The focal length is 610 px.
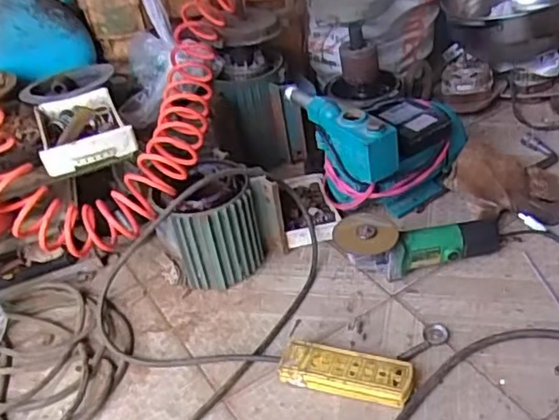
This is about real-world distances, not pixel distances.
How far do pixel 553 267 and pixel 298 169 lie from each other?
1.862 ft

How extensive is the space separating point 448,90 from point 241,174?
595 mm

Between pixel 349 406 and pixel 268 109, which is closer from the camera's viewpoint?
pixel 349 406

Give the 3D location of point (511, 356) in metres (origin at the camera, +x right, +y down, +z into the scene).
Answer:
(0.324, 0.205, 0.809)

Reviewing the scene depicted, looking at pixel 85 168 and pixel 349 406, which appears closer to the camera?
pixel 349 406

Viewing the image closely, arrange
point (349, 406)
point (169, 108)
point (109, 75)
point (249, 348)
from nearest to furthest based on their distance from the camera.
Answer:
1. point (349, 406)
2. point (249, 348)
3. point (169, 108)
4. point (109, 75)

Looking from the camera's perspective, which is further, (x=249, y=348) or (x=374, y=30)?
(x=374, y=30)

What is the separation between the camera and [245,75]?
3.990 ft

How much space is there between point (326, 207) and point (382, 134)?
9.10 inches

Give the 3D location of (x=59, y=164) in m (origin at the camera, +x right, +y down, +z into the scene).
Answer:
(-0.309, -0.065, 0.933)

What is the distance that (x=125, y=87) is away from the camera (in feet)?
3.93

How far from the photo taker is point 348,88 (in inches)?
49.21

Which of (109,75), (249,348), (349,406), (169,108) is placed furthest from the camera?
(109,75)

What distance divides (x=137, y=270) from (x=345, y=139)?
1.380ft

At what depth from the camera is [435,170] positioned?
3.531 feet

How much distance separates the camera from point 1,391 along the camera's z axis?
914 millimetres

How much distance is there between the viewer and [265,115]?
1.21 metres

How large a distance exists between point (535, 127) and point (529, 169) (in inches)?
8.69

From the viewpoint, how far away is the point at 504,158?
1106 millimetres

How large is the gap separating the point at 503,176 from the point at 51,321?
79.4cm

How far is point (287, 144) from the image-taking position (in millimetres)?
1259

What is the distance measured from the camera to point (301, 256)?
1043 mm

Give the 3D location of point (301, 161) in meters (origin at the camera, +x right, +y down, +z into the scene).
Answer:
(0.049, -0.102, 1.281)
